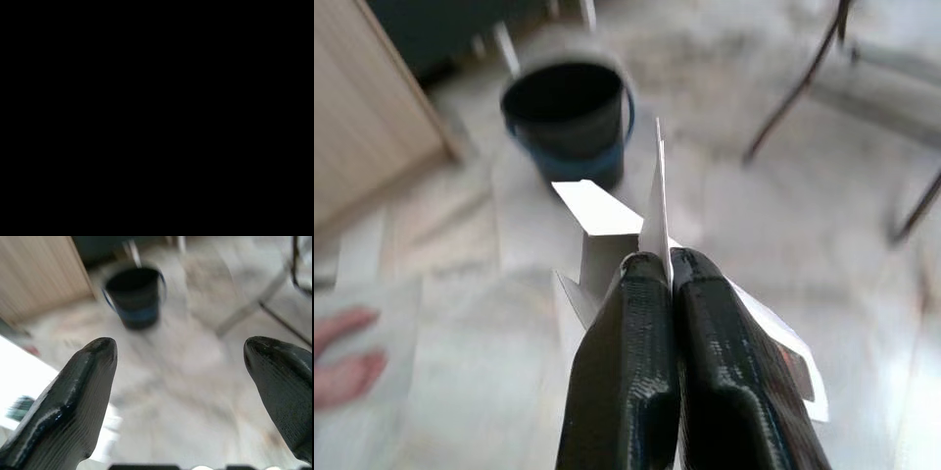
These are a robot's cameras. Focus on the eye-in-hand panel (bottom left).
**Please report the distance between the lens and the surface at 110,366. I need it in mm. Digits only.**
90

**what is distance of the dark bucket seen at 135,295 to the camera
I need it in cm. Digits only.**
88.7

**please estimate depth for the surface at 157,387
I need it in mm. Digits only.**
913

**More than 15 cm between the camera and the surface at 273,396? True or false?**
False

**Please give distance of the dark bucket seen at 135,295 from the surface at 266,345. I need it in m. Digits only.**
0.854

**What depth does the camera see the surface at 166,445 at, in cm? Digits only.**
79.0

